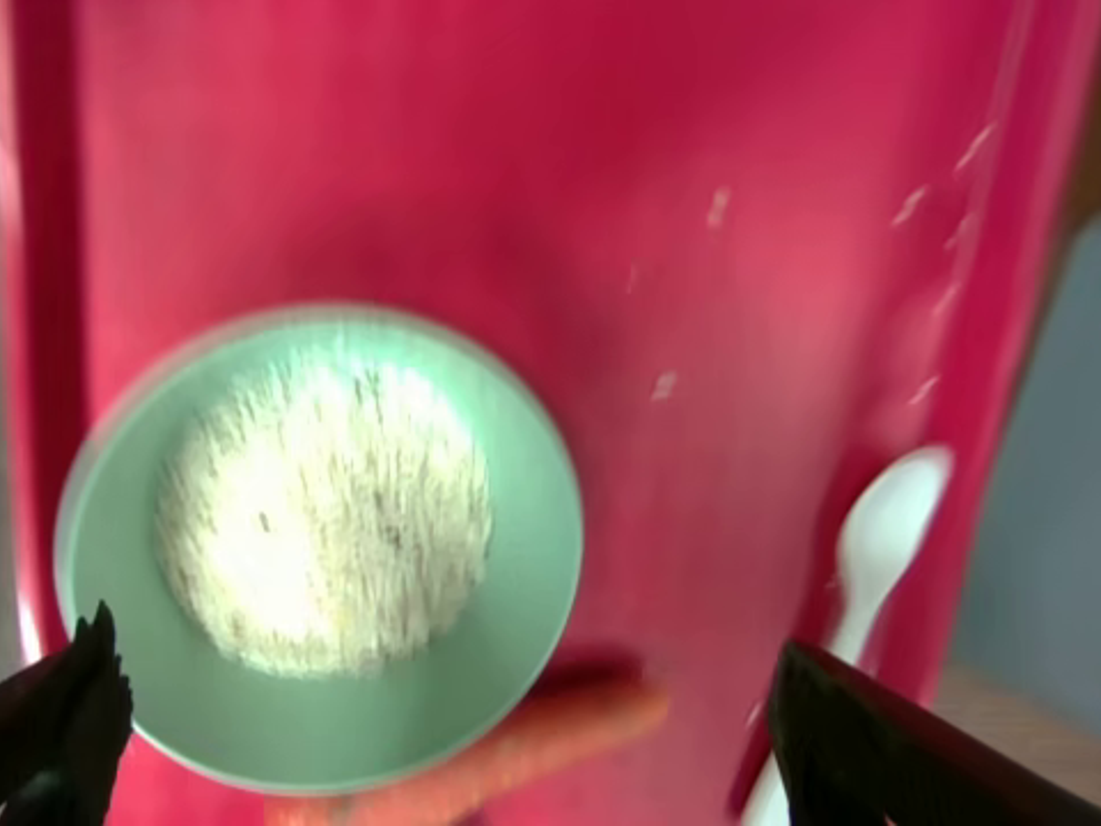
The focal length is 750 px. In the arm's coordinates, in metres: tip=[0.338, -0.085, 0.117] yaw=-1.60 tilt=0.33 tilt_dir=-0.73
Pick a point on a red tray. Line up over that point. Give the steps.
Red tray: at (709, 198)
Spot straight below the gripper: (353, 454)
Error right in the image ≈ 0.108 m
Error up in the image ≈ 0.072 m
Image right, in the arm's axes = (cos(yaw), sin(yaw)) = (cos(-1.60), sin(-1.60)) = (-0.029, -1.000)
Image up, in the arm's axes = (-sin(yaw), cos(yaw)) = (1.000, -0.029)
Move = error right · image right + error up · image up = 0.108 · (-0.029, -1.000) + 0.072 · (1.000, -0.029) = (0.069, -0.110) m
New position = tip + move = (0.338, -0.085) + (0.069, -0.110) = (0.407, -0.195) m
Length of the move = √(0.069² + (-0.110)²) = 0.130 m
Lined up to begin with (within 0.02 m)? 0.130 ≥ 0.02, so no
